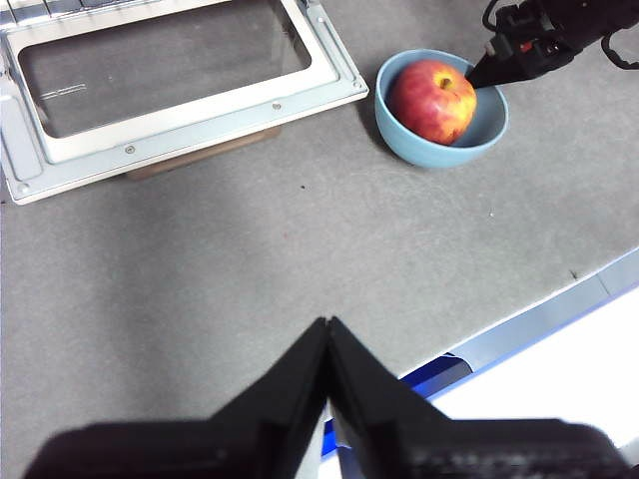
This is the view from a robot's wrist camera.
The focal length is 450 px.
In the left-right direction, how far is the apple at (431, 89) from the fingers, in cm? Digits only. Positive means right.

+8.9

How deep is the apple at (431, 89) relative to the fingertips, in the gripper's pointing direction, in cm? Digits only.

30.7

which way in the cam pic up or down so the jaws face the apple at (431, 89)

up

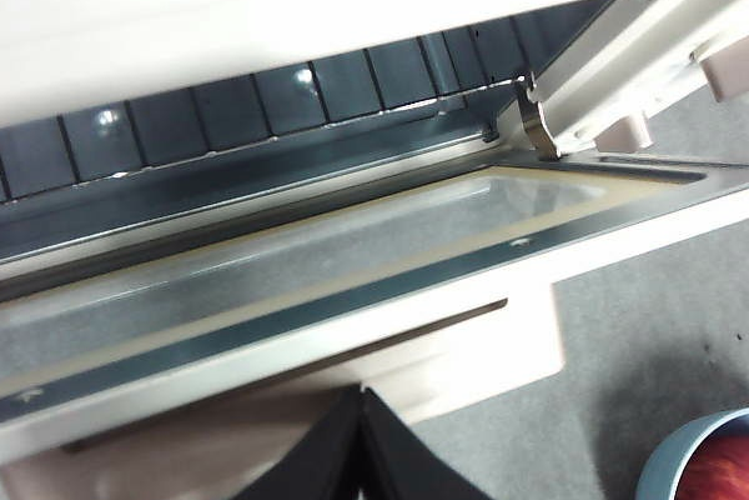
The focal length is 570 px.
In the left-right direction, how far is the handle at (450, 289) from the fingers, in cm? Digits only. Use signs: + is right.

+1.8

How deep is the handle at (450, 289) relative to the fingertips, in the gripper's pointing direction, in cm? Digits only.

0.8

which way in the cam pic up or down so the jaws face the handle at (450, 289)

up

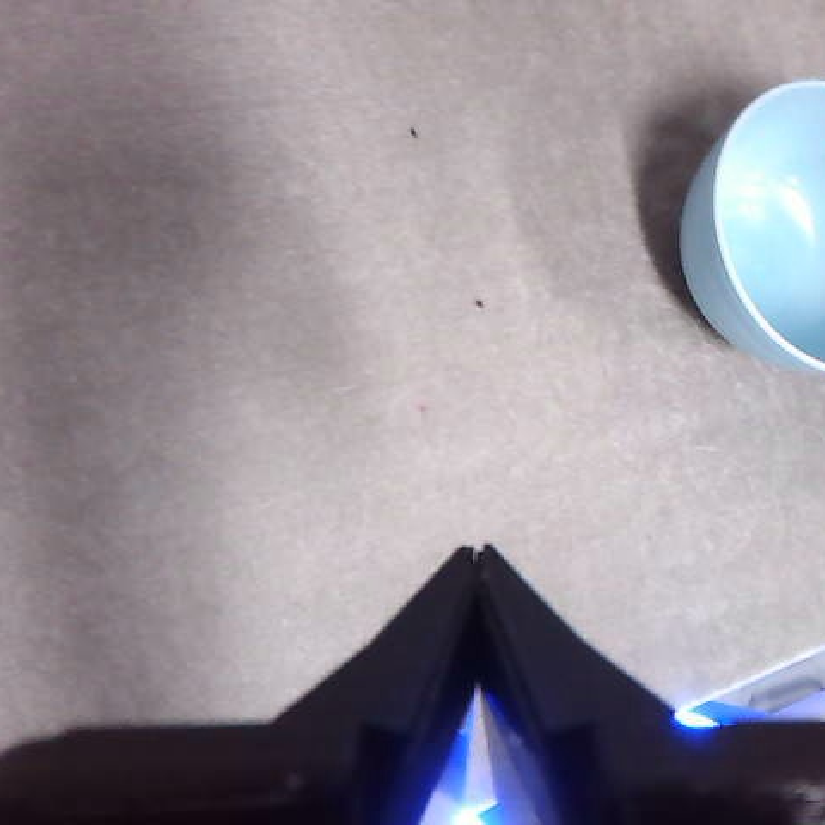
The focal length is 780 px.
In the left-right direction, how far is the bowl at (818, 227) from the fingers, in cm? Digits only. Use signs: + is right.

+15.7

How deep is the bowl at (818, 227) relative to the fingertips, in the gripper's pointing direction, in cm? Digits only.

26.4

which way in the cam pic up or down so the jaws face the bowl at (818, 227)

up

